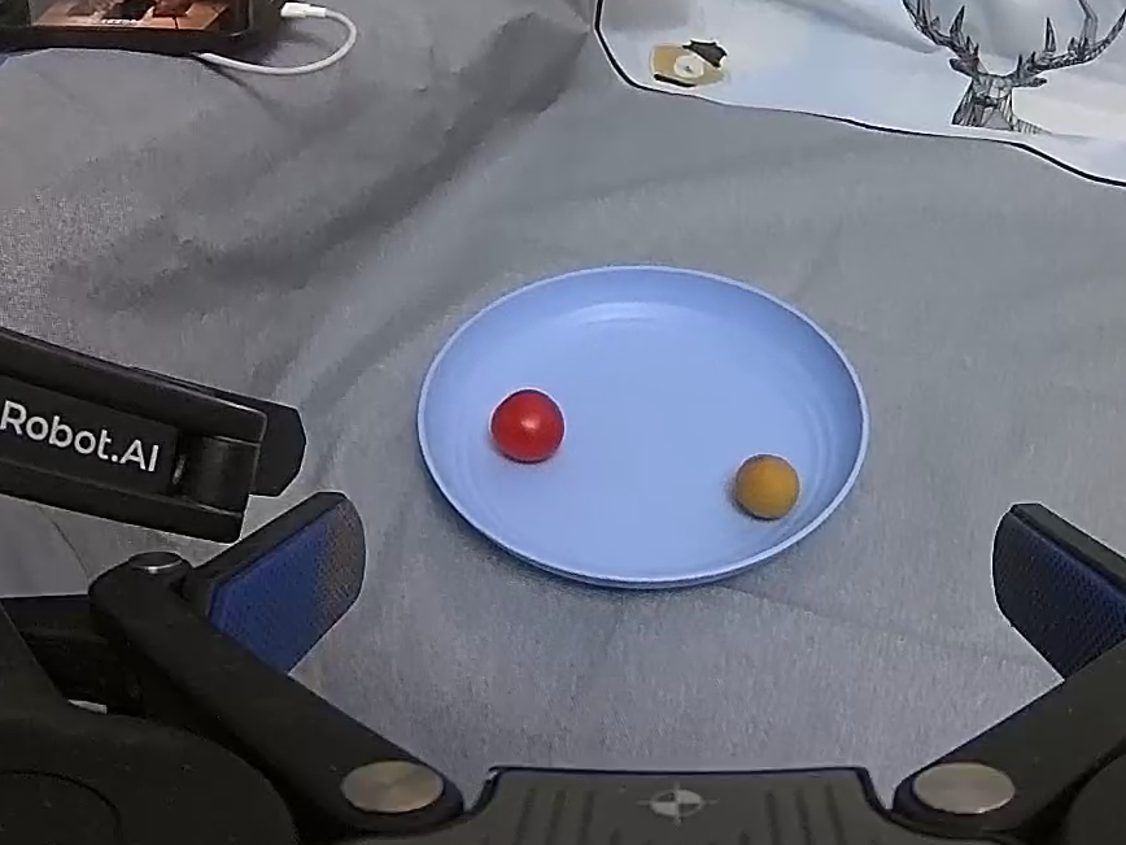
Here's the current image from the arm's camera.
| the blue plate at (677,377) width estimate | 0.198 meters |
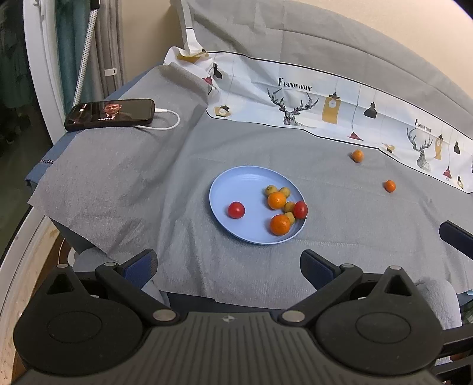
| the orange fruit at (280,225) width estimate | 0.039 meters |
